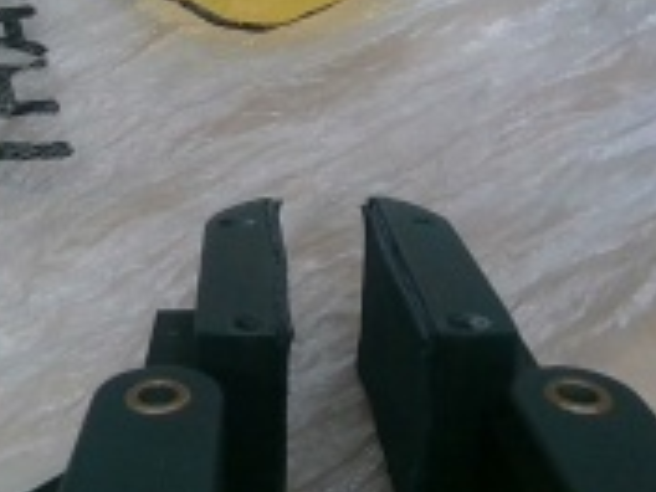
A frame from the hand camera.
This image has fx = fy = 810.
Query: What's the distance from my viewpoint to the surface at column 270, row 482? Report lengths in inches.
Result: 3.1in
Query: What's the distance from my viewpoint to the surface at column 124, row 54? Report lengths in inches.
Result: 5.1in
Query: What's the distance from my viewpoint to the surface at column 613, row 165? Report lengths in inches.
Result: 4.6in
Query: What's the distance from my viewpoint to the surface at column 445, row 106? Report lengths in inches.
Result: 4.9in
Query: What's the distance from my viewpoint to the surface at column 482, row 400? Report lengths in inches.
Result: 3.0in
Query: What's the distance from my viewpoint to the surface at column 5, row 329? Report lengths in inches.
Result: 3.8in
